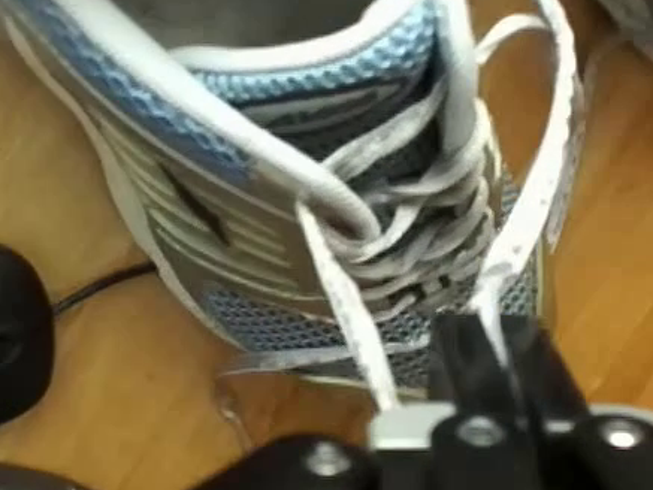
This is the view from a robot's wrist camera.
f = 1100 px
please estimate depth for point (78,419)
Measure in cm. approximately 35.0 centimetres
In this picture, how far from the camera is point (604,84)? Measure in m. approximately 0.386 metres
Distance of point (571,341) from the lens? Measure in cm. approximately 43.0 centimetres
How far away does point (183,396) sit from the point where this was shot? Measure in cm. approximately 36.4 centimetres
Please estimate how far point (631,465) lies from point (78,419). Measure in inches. approximately 10.1 inches
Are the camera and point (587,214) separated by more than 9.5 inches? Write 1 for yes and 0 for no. 1
